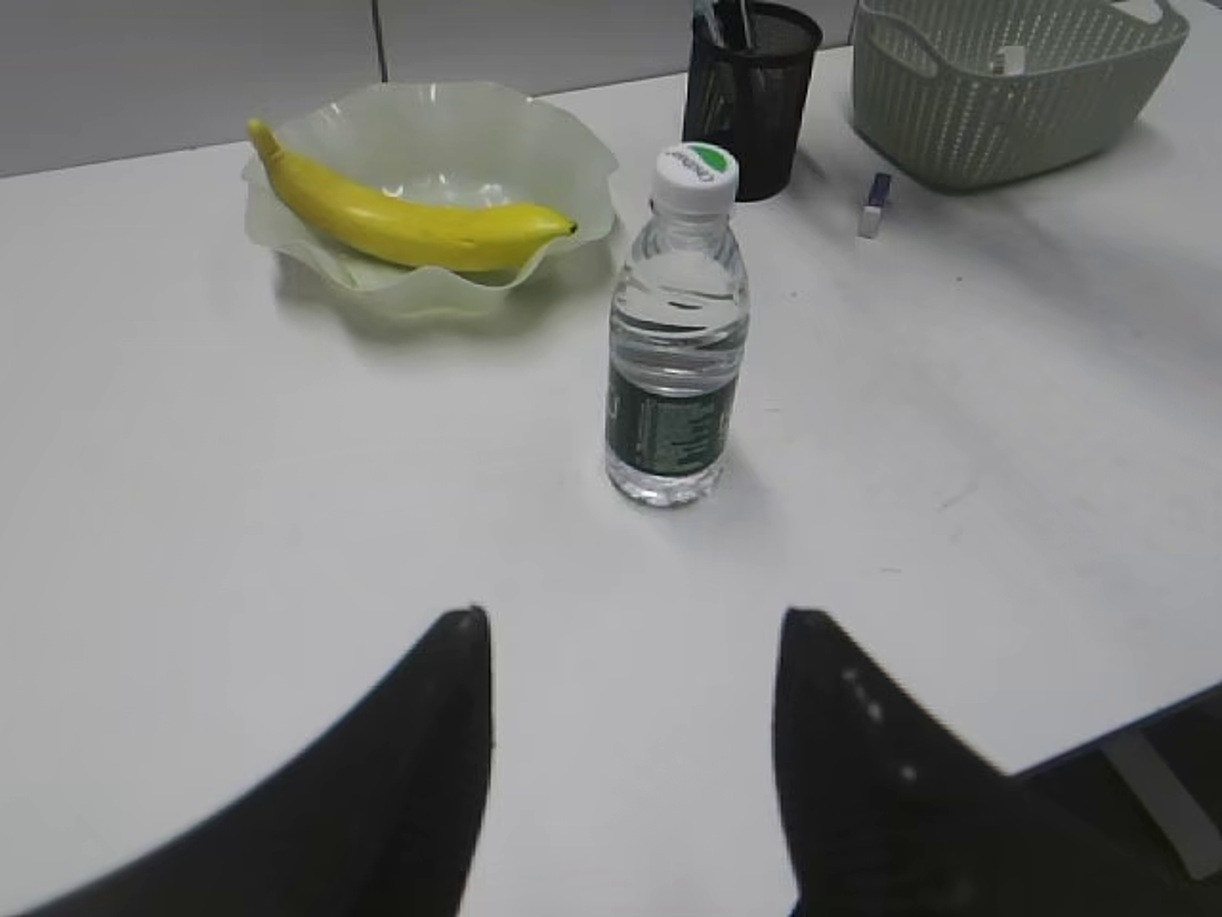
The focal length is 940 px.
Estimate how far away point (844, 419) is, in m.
0.50
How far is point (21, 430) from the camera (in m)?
0.47
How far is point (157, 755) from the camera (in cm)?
36.2
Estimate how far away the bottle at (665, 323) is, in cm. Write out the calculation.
True span ≈ 5.7 cm
Edges: (609, 321), (746, 327)
Span in pixels = sqrt((746 - 609)^2 + (327 - 321)^2) = 137 px
Distance = focal length * true span / span in pixels = 940 * 5.7 / 137 = 39.1 cm
